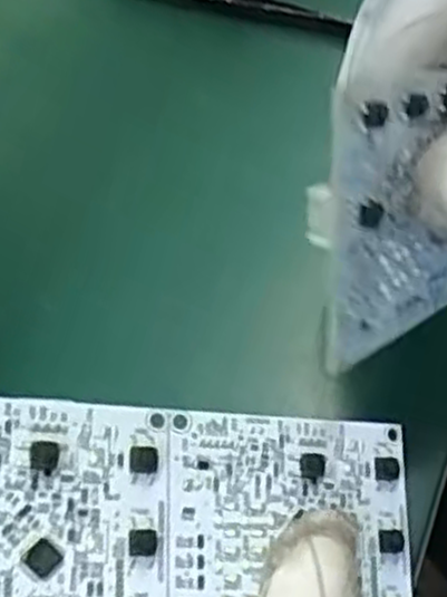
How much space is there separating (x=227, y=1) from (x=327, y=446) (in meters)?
0.255

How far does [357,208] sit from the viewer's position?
0.718 feet

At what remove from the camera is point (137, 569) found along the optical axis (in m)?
0.212

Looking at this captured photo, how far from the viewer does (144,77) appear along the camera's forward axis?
0.428 metres

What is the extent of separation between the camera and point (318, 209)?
217mm

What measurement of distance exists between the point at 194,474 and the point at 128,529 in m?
0.022

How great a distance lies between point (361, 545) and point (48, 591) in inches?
3.33

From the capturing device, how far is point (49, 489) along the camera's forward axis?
21.1 cm

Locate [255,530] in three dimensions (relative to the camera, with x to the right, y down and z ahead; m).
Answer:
(0.008, 0.060, 0.226)

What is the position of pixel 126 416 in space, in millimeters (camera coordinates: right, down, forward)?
(-24, 30, 223)

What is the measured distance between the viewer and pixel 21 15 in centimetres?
44.4

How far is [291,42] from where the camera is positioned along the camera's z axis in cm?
41.3

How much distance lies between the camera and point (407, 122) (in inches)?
8.96

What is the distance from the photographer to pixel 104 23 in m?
0.439

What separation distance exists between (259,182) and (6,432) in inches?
8.90

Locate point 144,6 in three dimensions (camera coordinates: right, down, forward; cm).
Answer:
(-3.6, -13.6, 43.8)
